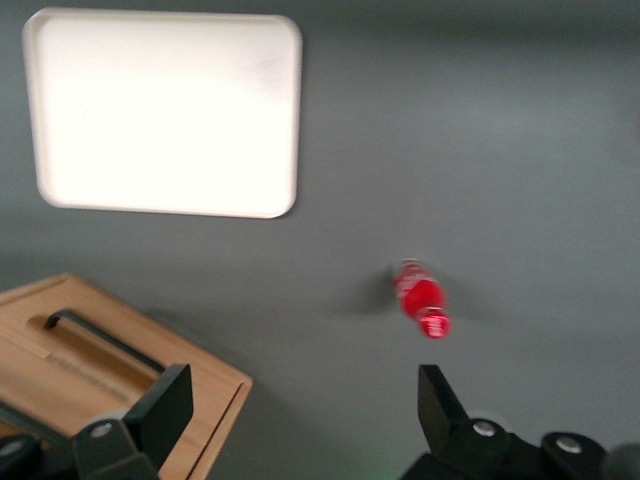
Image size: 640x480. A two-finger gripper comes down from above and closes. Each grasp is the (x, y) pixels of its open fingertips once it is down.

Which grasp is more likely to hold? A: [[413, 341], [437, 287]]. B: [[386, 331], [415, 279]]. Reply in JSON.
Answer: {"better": "A", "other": "misses"}

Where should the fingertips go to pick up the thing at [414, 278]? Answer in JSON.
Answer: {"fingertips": [[410, 342], [444, 287]]}

